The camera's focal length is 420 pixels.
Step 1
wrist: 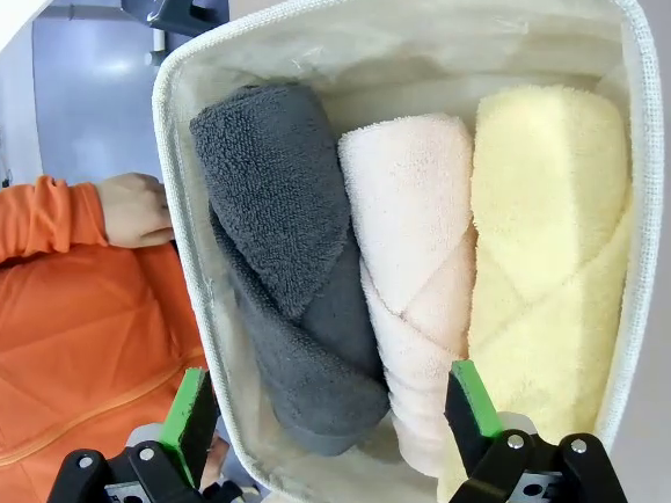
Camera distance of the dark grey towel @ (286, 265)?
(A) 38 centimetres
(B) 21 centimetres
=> B
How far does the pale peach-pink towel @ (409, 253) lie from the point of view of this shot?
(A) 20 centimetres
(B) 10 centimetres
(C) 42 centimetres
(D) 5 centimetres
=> A
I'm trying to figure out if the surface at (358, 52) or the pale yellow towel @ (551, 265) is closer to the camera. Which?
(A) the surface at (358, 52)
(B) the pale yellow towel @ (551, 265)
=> B
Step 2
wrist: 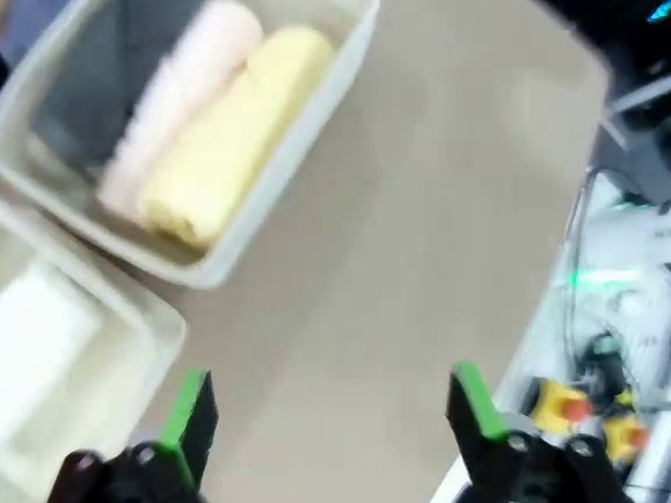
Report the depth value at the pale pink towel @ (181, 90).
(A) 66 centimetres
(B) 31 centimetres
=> B
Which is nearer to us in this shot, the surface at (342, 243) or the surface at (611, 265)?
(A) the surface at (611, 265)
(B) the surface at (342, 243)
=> B
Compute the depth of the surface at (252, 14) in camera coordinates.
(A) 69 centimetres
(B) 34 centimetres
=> B
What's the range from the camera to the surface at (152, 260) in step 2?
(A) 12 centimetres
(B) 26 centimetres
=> B
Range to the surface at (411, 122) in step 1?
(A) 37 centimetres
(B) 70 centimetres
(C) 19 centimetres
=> C
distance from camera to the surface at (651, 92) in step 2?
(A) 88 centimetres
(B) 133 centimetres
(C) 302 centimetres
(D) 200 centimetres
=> B
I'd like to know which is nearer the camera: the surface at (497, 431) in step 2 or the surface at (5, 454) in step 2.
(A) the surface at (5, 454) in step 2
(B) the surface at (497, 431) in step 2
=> B
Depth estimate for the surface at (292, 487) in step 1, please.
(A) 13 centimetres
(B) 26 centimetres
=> B
